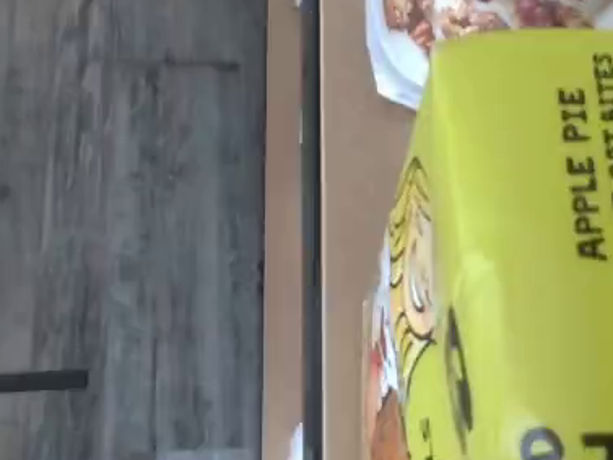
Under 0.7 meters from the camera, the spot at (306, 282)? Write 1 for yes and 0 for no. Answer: 1
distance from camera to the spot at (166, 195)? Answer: 1058 millimeters.
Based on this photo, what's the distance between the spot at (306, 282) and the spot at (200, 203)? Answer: 727 millimeters.
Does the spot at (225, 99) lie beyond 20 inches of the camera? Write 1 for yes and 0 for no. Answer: 1
